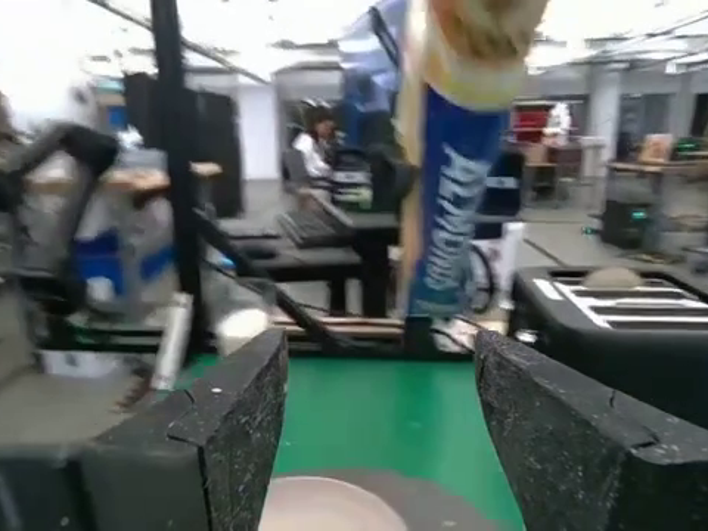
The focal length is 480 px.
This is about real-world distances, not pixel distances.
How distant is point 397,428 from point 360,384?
13.0 centimetres

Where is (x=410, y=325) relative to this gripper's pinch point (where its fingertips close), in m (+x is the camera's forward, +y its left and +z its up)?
(0.693, -0.087, -0.082)

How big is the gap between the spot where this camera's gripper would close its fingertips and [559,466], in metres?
0.04

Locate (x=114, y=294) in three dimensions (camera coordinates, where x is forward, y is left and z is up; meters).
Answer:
(3.265, 1.675, -0.202)

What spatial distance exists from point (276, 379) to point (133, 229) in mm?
3380

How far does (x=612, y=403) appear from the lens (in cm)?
7.1

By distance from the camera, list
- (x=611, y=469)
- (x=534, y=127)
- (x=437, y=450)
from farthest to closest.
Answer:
(x=534, y=127)
(x=437, y=450)
(x=611, y=469)

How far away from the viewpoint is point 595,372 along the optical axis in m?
0.47

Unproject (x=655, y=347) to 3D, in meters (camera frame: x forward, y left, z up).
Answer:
(0.449, -0.284, -0.077)

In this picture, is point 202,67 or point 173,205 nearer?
point 173,205

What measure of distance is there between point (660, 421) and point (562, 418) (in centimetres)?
1.2

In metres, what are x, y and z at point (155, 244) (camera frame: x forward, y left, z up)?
(3.369, 1.425, 0.152)

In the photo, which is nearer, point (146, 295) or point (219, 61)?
point (146, 295)

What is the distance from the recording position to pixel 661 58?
5169 mm

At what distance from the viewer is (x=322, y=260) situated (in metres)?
1.29

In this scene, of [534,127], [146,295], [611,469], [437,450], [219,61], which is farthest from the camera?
[534,127]

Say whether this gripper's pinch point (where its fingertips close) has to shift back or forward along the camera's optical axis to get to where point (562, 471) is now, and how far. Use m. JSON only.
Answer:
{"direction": "back", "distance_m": 0.037}

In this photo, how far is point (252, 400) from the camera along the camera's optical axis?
0.249 ft

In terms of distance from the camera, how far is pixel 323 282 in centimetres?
133.8

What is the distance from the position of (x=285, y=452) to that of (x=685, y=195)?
5.20 metres

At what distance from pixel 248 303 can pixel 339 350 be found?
0.681ft

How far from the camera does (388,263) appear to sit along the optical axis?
128.1 centimetres

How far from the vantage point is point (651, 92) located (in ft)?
17.30

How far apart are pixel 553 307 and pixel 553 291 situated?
0.07m

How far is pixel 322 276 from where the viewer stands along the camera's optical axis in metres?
1.30

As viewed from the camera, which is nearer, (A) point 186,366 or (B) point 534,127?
(A) point 186,366

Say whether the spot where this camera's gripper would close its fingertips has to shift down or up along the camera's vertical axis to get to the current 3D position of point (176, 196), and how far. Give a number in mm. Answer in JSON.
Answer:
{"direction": "up", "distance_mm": 128}
